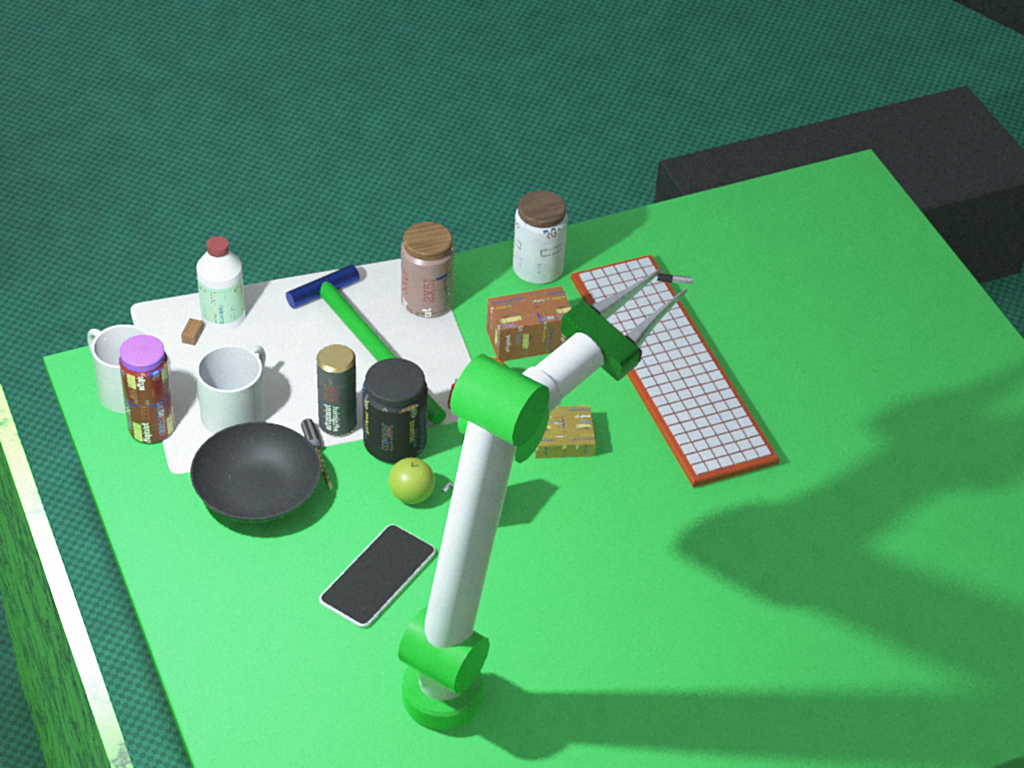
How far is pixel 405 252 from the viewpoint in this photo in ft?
9.967

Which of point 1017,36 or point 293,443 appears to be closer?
point 293,443

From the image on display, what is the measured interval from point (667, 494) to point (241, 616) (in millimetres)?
597

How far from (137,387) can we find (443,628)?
23.16 inches

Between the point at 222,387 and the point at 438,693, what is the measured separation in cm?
61.6

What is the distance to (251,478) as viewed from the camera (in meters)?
2.875

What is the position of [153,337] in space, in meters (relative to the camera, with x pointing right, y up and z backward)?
(-0.475, 0.062, -2.840)

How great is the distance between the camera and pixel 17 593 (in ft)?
9.635

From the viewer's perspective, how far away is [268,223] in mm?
4281

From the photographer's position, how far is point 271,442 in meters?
2.898

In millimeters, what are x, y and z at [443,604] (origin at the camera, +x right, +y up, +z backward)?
(-80, -258, -2509)

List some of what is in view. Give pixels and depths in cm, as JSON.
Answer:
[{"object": "jar", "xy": [540, 237], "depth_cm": 309.5}, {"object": "bowl", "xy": [255, 471], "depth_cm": 288.4}]

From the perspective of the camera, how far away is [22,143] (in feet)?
14.496

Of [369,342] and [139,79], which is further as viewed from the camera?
[139,79]

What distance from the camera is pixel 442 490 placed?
287.9cm

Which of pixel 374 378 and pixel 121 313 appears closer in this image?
pixel 374 378

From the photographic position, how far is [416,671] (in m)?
2.632

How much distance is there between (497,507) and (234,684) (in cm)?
45.3
